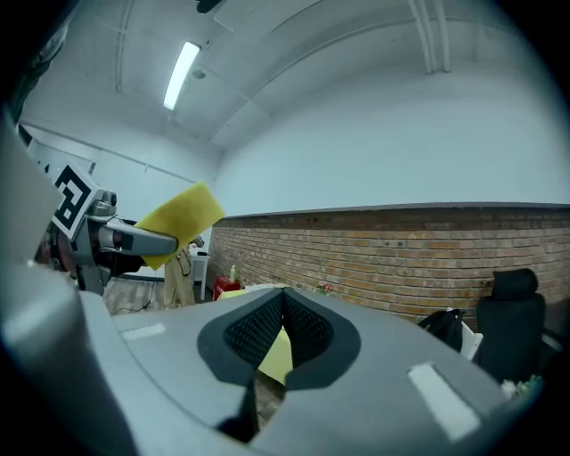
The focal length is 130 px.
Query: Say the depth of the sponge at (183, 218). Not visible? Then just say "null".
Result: It's 0.17 metres away.
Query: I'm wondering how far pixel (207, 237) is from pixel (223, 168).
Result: Approximately 1.52 metres.
